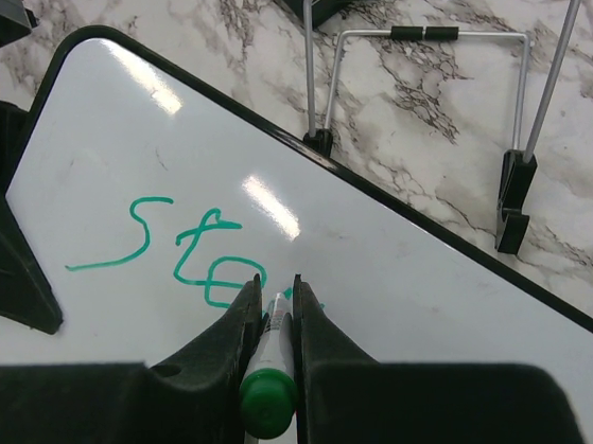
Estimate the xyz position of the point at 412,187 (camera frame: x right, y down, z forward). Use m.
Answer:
(0.090, -0.027, 0.326)

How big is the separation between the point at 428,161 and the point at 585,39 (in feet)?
0.51

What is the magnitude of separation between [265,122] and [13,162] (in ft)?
0.44

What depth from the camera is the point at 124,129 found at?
0.683ft

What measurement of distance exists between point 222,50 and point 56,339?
292mm

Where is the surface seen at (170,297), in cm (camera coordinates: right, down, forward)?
(-6.4, 3.8, 21.1)

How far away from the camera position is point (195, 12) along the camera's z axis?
0.41 meters

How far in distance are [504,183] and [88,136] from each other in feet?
0.88

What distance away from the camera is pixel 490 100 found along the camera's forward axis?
330mm

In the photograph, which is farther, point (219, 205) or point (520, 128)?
point (520, 128)

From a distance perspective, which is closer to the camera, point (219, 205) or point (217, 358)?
point (217, 358)

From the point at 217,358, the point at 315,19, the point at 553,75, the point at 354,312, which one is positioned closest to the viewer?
the point at 217,358

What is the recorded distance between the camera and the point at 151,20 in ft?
1.39

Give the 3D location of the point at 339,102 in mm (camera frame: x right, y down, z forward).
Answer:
(37, -102, 358)

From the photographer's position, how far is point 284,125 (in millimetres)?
363

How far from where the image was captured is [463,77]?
0.34 m

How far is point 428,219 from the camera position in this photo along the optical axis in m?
0.19

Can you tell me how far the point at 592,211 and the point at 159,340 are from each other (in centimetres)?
30.2

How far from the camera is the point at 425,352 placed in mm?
194

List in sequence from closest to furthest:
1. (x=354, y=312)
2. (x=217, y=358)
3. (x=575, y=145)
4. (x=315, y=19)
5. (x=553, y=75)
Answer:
(x=217, y=358), (x=354, y=312), (x=553, y=75), (x=575, y=145), (x=315, y=19)

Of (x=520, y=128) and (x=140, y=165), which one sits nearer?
(x=140, y=165)

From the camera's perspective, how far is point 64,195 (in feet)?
0.71

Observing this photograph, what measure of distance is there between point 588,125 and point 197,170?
0.950 ft
